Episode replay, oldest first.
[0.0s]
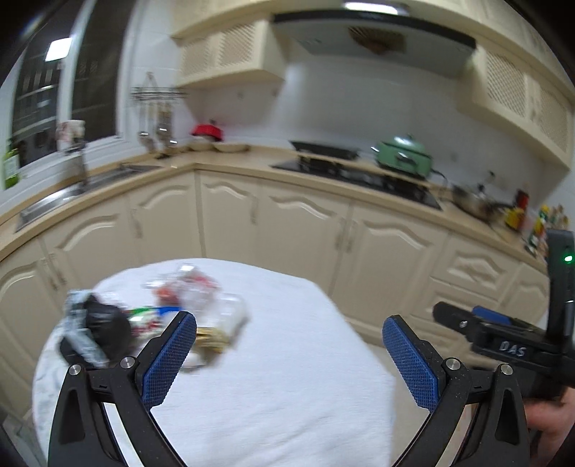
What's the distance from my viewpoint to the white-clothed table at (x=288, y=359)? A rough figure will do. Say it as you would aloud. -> Twenty-nine centimetres
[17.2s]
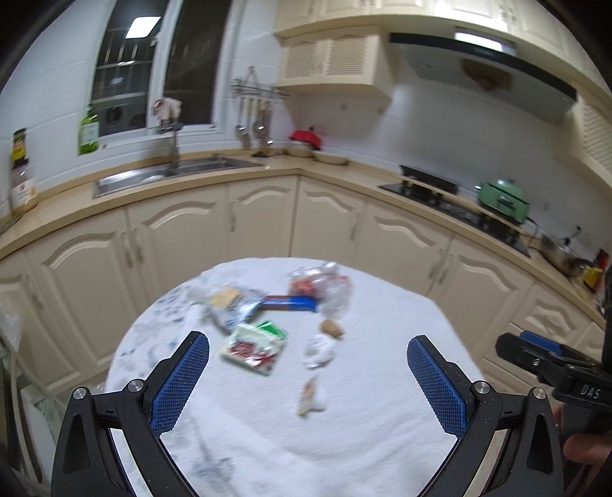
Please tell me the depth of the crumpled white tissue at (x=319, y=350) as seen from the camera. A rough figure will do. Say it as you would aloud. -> Thirty-five centimetres
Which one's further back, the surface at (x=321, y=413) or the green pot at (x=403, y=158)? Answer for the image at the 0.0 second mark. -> The green pot at (x=403, y=158)
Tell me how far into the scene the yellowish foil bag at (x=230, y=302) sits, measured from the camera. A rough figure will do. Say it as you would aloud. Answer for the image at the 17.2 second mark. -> Thirty-nine centimetres
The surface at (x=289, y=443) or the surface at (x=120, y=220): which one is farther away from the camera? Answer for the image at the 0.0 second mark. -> The surface at (x=120, y=220)
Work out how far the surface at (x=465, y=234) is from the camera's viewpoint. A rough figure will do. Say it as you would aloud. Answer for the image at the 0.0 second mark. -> Seventy centimetres
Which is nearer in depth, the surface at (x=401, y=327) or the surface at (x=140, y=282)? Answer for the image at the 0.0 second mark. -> The surface at (x=401, y=327)
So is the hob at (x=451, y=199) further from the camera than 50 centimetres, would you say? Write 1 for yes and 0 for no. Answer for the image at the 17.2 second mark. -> 1
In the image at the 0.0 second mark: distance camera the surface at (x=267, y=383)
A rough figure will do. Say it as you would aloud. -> Twenty-six centimetres
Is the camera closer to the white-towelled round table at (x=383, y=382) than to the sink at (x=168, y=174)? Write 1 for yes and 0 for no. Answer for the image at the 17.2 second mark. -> 1
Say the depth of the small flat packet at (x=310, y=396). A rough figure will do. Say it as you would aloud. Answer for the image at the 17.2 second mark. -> Twenty-eight centimetres
